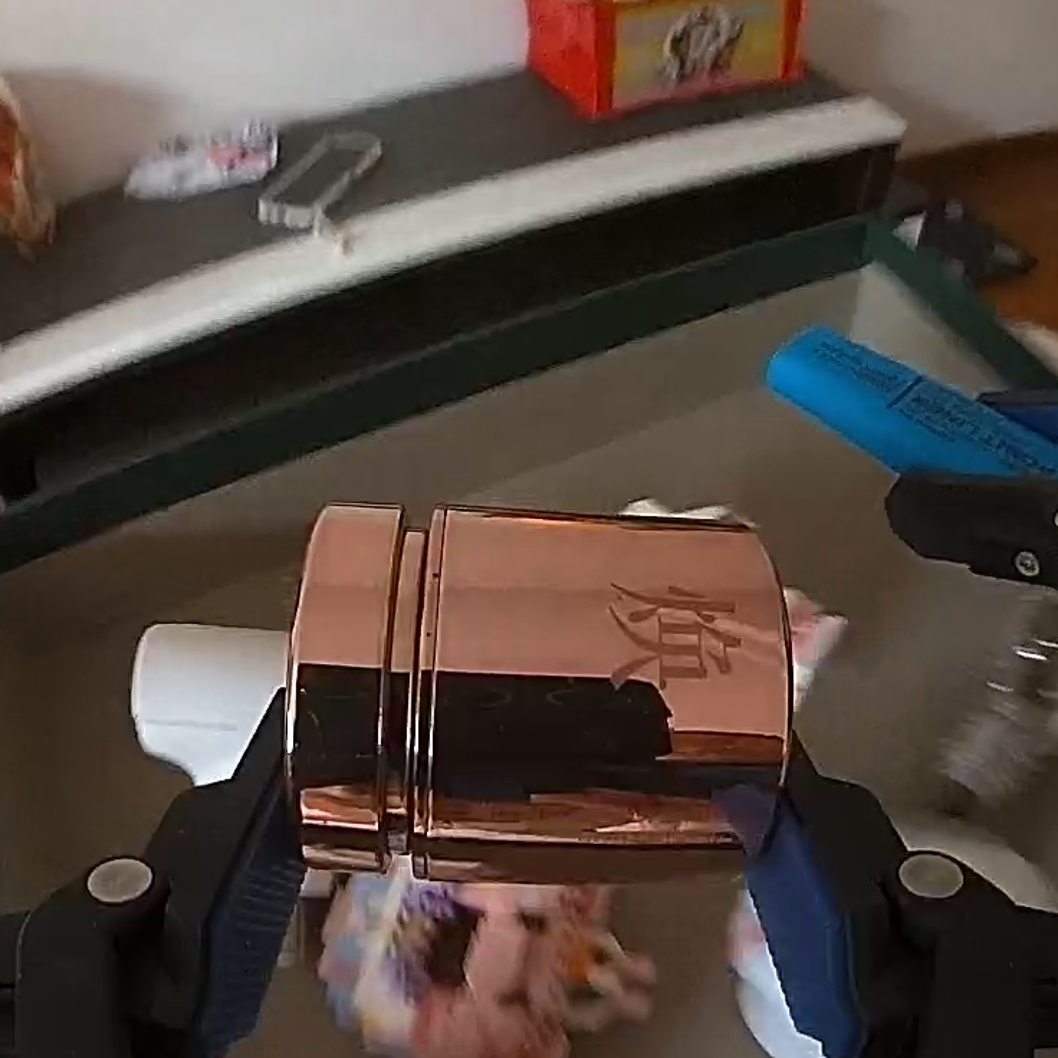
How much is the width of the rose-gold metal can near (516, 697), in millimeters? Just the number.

55

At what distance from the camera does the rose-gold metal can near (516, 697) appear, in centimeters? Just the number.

9.1

